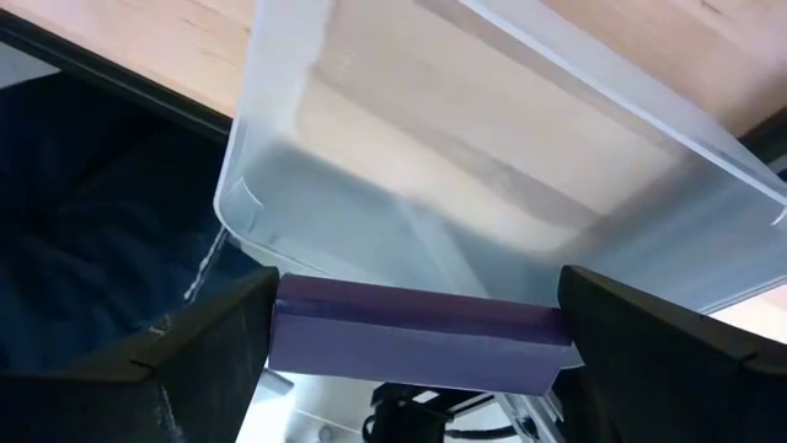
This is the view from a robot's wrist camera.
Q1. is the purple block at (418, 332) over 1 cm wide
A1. yes

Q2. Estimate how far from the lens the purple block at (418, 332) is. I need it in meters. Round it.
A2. 0.10 m

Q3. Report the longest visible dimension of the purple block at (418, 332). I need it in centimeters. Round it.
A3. 7 cm

